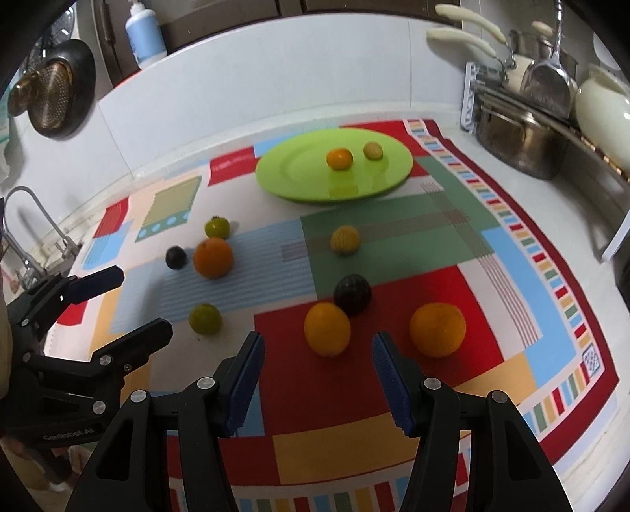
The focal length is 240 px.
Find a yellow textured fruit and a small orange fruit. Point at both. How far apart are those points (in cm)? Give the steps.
Yellow textured fruit: pixel (345, 240), depth ≈ 21.0 cm
Small orange fruit: pixel (339, 158), depth ≈ 29.1 cm
Gap across the image ≈ 11.9 cm
Depth gap = 29.1 - 21.0 = 8.1 cm
Distance = √(gap across the image² + depth gap²) = √(11.9² + 8.1²) = 14.4 cm
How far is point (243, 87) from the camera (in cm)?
31.1
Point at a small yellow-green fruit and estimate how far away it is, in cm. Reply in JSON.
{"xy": [372, 151], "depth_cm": 30.5}
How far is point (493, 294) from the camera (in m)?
0.175
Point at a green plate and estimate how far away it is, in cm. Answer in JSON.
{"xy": [299, 173], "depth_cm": 31.8}
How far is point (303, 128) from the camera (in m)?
0.382
